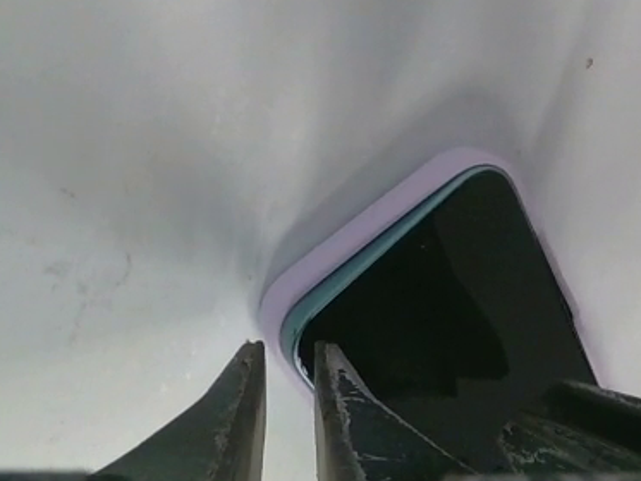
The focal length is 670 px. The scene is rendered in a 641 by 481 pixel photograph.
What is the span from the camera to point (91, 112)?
5.32 inches

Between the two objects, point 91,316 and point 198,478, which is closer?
point 198,478

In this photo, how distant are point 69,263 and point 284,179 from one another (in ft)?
0.169

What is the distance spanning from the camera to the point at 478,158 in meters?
0.178

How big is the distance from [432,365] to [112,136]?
0.334 feet

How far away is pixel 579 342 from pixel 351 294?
85mm

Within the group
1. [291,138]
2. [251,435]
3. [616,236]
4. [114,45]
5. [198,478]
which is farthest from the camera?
[616,236]

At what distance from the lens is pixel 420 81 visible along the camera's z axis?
164 millimetres

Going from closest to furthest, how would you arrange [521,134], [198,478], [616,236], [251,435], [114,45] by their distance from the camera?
[198,478], [251,435], [114,45], [521,134], [616,236]

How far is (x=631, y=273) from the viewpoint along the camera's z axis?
21.7 cm

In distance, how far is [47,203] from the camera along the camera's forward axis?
0.136m

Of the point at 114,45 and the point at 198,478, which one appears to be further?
the point at 114,45

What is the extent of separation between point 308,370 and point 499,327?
5.8cm

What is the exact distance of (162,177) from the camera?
14.5cm

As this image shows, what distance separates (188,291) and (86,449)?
1.78 inches

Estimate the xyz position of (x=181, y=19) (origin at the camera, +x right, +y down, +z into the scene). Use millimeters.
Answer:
(-28, -44, 137)

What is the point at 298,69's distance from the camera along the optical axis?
0.494 feet

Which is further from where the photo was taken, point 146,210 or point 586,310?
point 586,310

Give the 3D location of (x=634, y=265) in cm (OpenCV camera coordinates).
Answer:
(10.0, 0.8, 21.6)

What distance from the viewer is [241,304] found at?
0.530ft

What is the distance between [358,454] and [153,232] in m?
0.081

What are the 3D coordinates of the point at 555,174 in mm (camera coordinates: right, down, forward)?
(66, -18, 191)

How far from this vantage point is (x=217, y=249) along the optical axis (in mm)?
155
